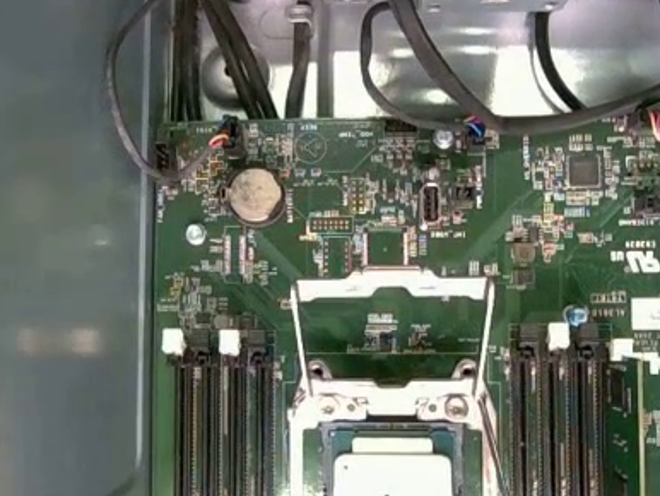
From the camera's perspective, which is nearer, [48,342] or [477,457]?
[48,342]

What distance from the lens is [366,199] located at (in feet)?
0.838

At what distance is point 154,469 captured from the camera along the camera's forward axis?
253 mm

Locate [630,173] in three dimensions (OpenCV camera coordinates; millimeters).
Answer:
(111, -27, 247)

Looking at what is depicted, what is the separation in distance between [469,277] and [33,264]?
0.148 metres

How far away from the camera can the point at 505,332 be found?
24.7 cm

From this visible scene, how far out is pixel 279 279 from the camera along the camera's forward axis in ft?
0.839

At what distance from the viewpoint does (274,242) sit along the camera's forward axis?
0.844 feet

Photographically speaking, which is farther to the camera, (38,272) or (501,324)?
(501,324)

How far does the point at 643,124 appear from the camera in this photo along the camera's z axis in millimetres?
240

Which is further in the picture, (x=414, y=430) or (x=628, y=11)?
(x=628, y=11)

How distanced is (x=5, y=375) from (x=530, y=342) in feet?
0.525

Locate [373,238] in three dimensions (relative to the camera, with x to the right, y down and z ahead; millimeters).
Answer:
(16, -3, 254)

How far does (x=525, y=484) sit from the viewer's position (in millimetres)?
240

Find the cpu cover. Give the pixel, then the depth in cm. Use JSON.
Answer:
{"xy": [388, 284], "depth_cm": 25.1}

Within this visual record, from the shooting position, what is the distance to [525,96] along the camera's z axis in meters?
0.266

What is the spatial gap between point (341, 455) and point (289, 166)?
0.357 feet

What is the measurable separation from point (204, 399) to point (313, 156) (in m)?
0.100
